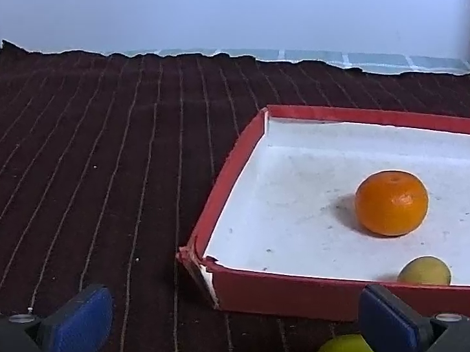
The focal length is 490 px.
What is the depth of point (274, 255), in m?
0.267
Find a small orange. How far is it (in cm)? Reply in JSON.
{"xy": [391, 203], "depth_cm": 26.7}
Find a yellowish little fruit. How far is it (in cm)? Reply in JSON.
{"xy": [423, 271], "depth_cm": 21.2}
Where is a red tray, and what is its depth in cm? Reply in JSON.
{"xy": [305, 296], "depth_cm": 21.0}
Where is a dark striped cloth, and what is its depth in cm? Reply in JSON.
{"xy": [14, 198], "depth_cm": 32.7}
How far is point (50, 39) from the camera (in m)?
1.044
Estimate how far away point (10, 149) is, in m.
0.401
